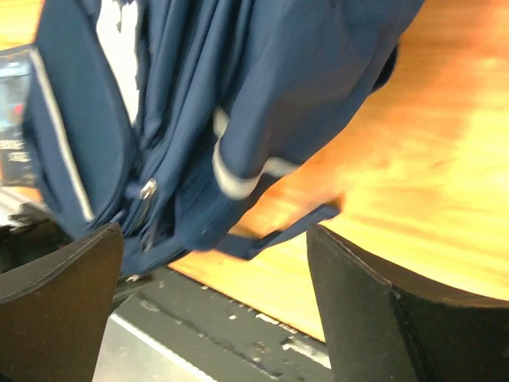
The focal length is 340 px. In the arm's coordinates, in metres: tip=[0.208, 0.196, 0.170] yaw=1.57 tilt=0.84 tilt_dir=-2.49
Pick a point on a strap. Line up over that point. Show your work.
Strap: pixel (238, 246)
Spot straight below the gripper: (319, 171)
Gap right in the picture ≈ -0.072 m
Gap up in the picture ≈ -0.080 m
Picture right, in the arm's axes = (cos(yaw), sin(yaw)) = (cos(1.57), sin(1.57)) = (0.001, 1.000)
Picture up, in the arm's axes = (-sin(yaw), cos(yaw)) = (-1.000, 0.001)
Move = gap right × picture right + gap up × picture up = -0.072 × (0.001, 1.000) + (-0.080) × (-1.000, 0.001) = (0.080, -0.072) m
Goal = tip + move = (0.208, 0.196) + (0.080, -0.072) = (0.288, 0.124) m
Distance to move = √(0.080² + (-0.072)²) = 0.108 m
Lined up before the move (within 0.02 m)? 0.108 ≥ 0.02, so no
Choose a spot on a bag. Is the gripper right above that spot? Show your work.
Bag: pixel (160, 157)
Spot straight below the gripper: (319, 171)
Gap right in the picture ≈ -0.081 m
Gap up in the picture ≈ 0.018 m
Picture right, in the arm's axes = (cos(yaw), sin(yaw)) = (cos(1.57), sin(1.57)) = (0.001, 1.000)
Picture up, in the arm's axes = (-sin(yaw), cos(yaw)) = (-1.000, 0.001)
Move = gap right × picture right + gap up × picture up = -0.081 × (0.001, 1.000) + 0.018 × (-1.000, 0.001) = (-0.018, -0.081) m
Goal = tip + move = (0.208, 0.196) + (-0.018, -0.081) = (0.190, 0.115) m
Distance to move = √((-0.018)² + (-0.081)²) = 0.083 m
Lined up (within 0.02 m)? 0.083 ≥ 0.02, so no
